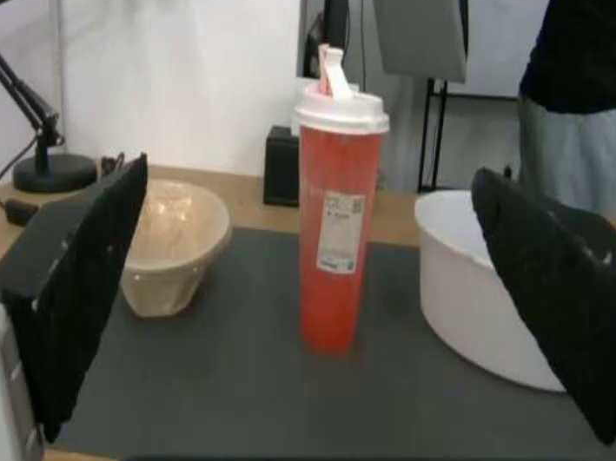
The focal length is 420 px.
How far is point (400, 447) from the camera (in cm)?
32.3
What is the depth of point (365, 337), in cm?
44.4
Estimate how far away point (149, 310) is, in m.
0.440
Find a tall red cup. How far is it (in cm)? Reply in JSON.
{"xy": [341, 130], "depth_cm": 35.8}
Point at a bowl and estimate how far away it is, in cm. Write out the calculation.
Pixel: (185, 227)
Edge pixels: (157, 316), (196, 186)
Apparent size = √((196 − 157)² + (316 − 186)²) = 136 px
Real size ≈ 16.8 cm
Depth = focal length × real size / apparent size = 420 × 16.8 / 136 = 51.9 cm
